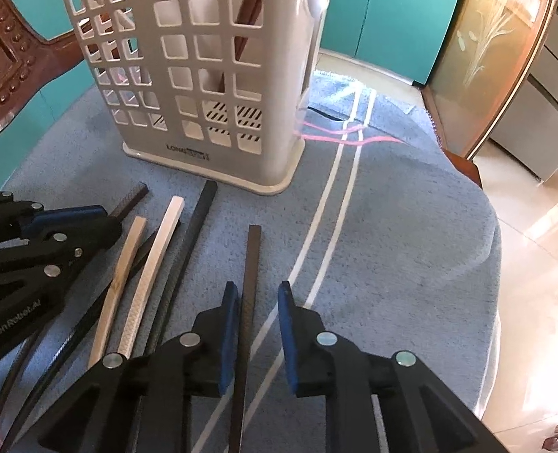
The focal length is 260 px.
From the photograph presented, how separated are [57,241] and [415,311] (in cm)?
18.1

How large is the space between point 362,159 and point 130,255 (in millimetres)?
161

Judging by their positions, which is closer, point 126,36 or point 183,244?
point 126,36

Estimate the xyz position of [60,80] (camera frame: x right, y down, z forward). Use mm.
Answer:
(-192, -132, 142)

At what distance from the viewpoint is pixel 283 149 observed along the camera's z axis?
14.0 cm

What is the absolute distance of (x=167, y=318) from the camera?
117mm

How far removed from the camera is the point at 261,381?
4.25 inches

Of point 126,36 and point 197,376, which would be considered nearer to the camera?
point 197,376

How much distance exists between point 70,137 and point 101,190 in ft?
0.217

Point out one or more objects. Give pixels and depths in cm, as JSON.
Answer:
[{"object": "brown stick", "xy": [253, 255], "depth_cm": 13.7}]

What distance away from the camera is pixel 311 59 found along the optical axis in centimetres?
12.0

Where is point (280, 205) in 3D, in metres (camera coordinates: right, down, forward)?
(0.001, -0.013, 0.158)

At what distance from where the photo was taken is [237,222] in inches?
5.90

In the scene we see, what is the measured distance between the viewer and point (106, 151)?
0.554ft

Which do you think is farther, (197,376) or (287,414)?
(287,414)

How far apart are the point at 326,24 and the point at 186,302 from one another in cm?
145.0

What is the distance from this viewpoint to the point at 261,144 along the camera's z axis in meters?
0.131

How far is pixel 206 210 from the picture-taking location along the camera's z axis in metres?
0.149
